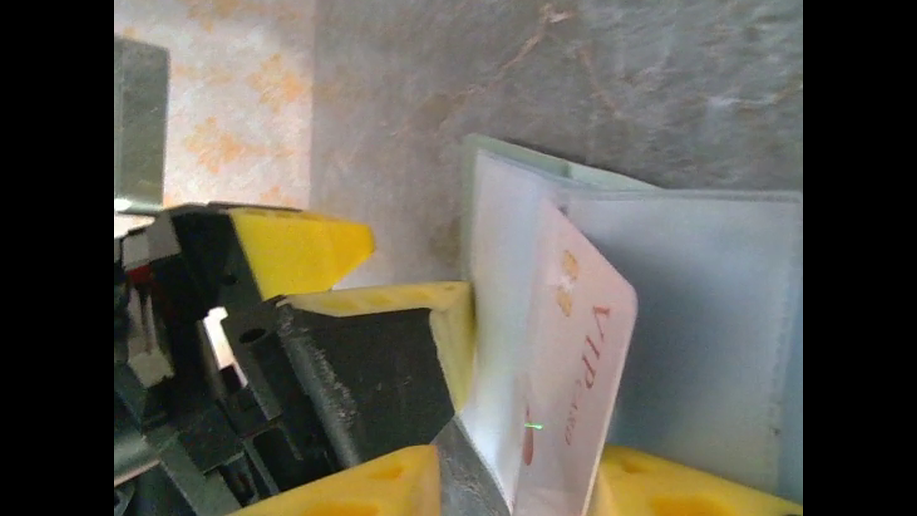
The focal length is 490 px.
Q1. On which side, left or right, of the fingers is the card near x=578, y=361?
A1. The card near x=578, y=361? right.

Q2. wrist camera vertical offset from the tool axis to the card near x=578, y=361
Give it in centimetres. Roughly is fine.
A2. Should be 2 centimetres up.

